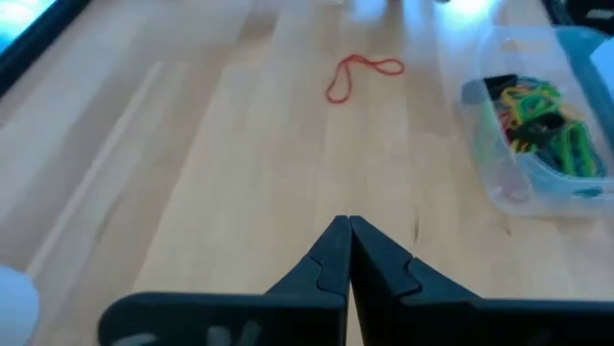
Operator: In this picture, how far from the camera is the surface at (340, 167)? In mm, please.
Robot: 324 millimetres
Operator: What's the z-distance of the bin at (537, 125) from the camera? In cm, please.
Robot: 30.3 centimetres
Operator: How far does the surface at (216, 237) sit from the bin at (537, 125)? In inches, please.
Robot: 12.9 inches
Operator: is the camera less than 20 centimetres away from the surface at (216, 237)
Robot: no
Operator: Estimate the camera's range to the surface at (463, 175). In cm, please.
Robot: 32.5 centimetres
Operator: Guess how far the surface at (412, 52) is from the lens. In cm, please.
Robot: 43.1 centimetres
